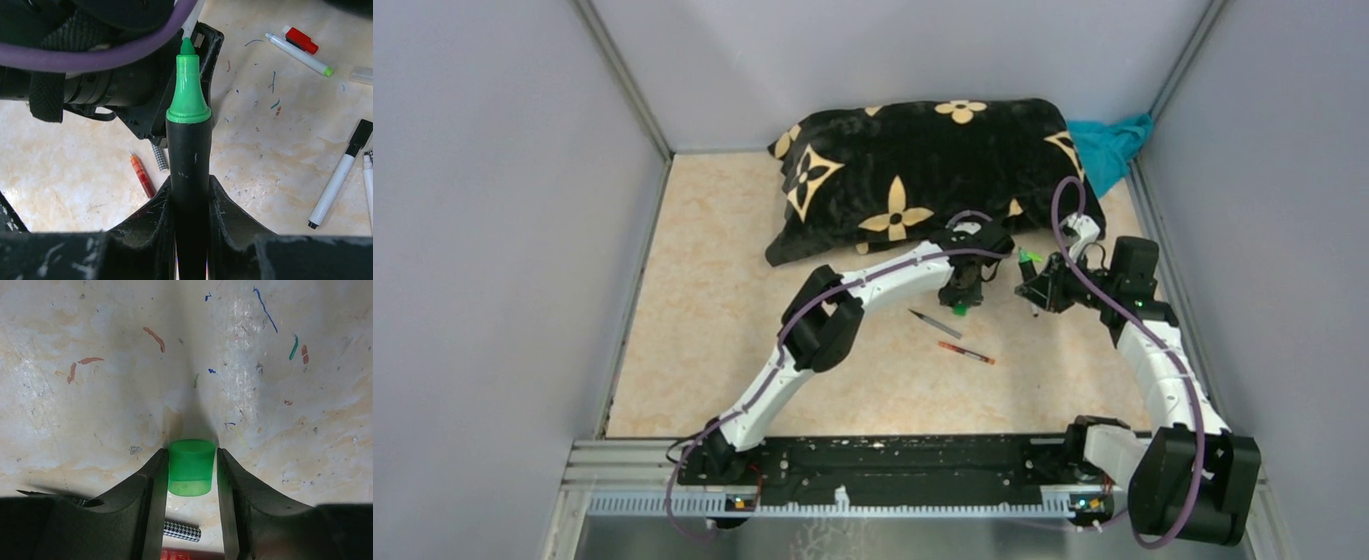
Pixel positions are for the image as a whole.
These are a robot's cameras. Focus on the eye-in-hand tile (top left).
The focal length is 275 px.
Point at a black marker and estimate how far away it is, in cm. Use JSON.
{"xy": [189, 147], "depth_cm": 9.3}
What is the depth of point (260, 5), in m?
0.31
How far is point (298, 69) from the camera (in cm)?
27.8
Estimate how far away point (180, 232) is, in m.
0.11
